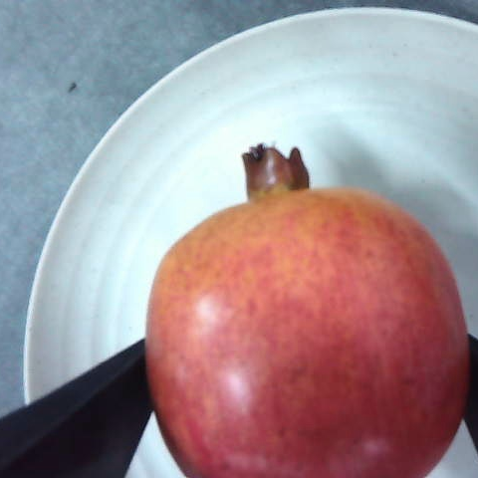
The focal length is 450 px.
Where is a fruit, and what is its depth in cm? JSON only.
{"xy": [308, 343], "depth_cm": 7.7}
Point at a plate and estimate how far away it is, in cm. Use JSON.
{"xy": [427, 110], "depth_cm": 14.0}
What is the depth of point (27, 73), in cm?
19.7
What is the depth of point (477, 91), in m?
0.130
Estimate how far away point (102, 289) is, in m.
0.158
